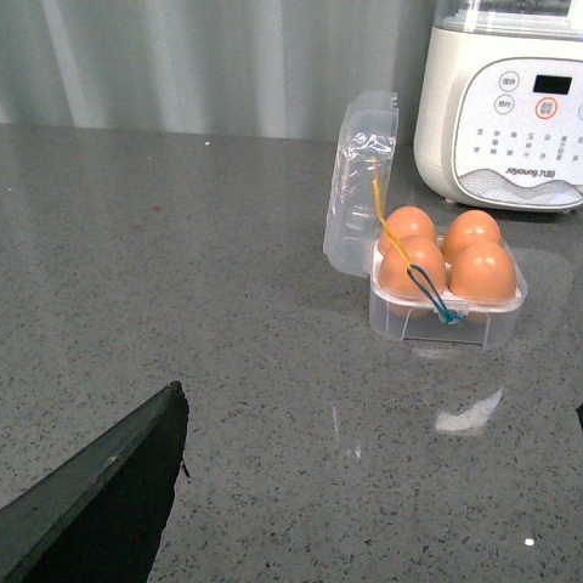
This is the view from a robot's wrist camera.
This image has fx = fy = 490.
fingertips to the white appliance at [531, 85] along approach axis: 38 cm
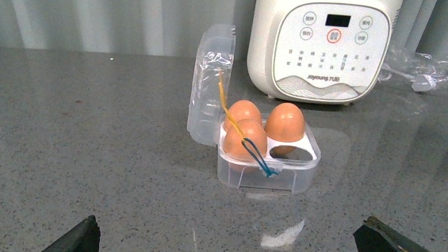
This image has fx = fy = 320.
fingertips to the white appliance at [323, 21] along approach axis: 38 cm
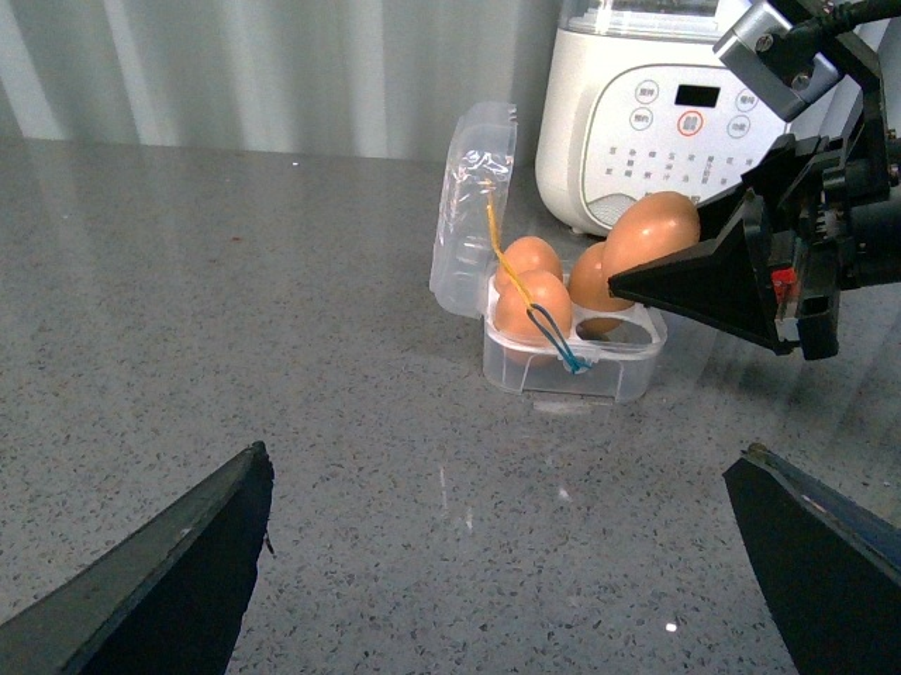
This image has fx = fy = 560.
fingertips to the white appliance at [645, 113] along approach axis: 38 cm
